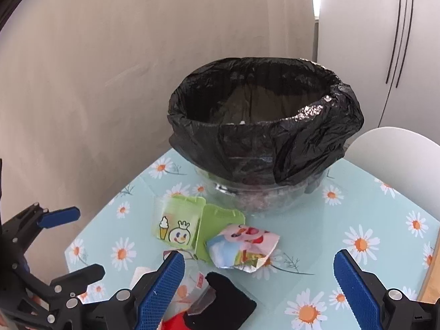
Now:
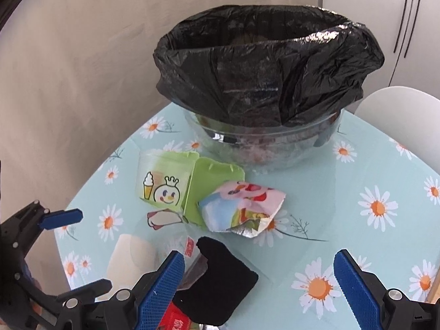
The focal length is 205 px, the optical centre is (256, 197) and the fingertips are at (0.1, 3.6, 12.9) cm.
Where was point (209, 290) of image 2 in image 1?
[216, 315]
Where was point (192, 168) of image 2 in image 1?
[200, 213]
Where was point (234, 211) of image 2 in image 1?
[236, 252]
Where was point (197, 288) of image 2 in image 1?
[206, 313]
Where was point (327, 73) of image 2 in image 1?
[312, 142]
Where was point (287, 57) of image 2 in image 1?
[279, 136]
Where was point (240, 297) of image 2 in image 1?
[242, 320]
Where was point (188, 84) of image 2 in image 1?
[199, 148]
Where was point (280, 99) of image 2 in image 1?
[274, 166]
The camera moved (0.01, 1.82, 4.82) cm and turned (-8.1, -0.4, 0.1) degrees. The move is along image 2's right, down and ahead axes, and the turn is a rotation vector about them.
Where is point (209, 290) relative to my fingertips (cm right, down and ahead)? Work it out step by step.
Match in image 1: (216, 315)
Lens distortion: too large to triangulate
Depth by eye ~ 17.0 cm
Right of the camera ~ -4.3 cm
Down from the camera ~ 8.5 cm
From the fingertips = (right, down, depth) - fingertips = (-4.3, 8.5, 17.0) - (0.1, 3.6, 12.9) = (-4.4, 4.9, 4.1) cm
Between the fingers? no
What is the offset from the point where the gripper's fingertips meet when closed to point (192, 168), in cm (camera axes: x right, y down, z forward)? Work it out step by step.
Match in image 1: (200, 213)
Lens distortion: too large to triangulate
Depth by eye ~ 24.1 cm
Right of the camera ~ -7.8 cm
Down from the camera ~ -3.6 cm
From the fingertips = (right, down, depth) - fingertips = (-7.8, -3.6, 24.1) - (0.1, 3.6, 12.9) = (-7.9, -7.2, 11.2) cm
Between the fingers? no
